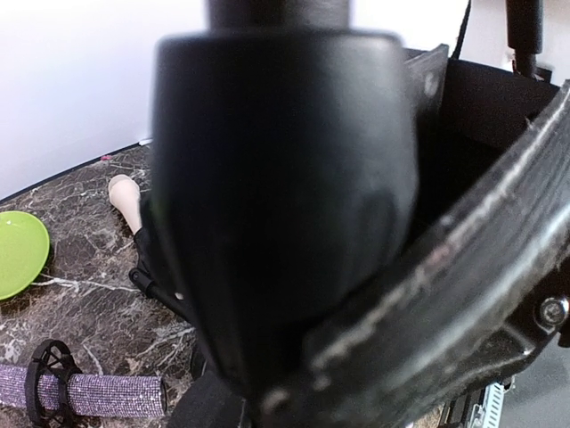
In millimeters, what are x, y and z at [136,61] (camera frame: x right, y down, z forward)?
(-258, -280, 470)

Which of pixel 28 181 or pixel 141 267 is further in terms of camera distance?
pixel 28 181

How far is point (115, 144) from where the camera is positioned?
1.786 ft

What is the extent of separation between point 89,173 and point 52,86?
16.7 centimetres

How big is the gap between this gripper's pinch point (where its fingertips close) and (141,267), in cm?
31.4

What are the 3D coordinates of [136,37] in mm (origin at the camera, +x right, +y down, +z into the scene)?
(-248, -313, 435)

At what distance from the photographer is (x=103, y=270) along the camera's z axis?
13.77 inches

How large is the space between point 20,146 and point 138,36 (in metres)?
0.28

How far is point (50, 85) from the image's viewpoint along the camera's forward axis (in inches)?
13.92

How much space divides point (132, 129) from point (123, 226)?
250 mm

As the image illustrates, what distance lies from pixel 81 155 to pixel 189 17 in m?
0.34

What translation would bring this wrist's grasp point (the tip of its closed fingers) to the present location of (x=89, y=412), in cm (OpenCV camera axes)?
(-16.1, 11.1, 9.3)

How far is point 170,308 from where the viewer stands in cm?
32.2

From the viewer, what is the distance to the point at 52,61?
1.094 feet

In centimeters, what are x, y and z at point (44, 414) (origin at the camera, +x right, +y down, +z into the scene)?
(-19.2, 16.3, 16.1)

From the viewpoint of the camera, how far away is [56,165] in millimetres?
449

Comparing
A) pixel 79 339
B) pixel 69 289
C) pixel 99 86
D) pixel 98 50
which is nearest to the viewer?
pixel 79 339

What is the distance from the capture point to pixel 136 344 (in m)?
0.30

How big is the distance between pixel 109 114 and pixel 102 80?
7.4 cm

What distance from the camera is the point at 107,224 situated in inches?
15.91

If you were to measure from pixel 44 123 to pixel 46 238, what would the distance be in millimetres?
202

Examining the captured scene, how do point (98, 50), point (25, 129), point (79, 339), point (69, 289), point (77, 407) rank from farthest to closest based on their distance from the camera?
point (98, 50) → point (25, 129) → point (69, 289) → point (79, 339) → point (77, 407)

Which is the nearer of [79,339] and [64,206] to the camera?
[79,339]

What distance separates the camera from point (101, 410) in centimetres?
18.8

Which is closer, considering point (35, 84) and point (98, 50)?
point (35, 84)

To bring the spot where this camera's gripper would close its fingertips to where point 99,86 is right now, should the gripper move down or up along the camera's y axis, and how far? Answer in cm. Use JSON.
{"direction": "up", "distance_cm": 27.8}
